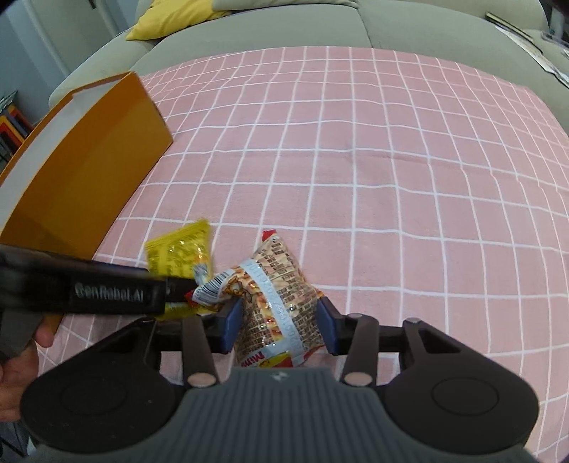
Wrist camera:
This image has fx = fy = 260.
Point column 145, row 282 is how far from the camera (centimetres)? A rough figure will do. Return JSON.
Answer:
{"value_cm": 12}
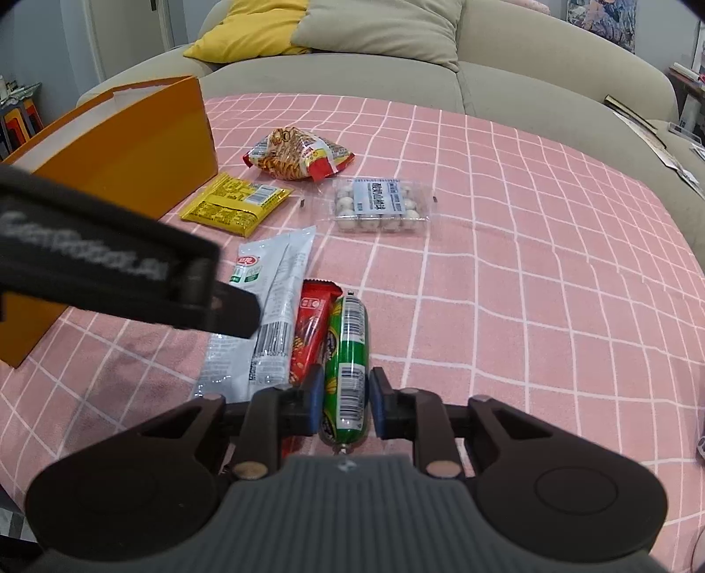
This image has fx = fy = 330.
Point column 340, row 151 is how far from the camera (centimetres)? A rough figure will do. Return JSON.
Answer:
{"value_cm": 30}
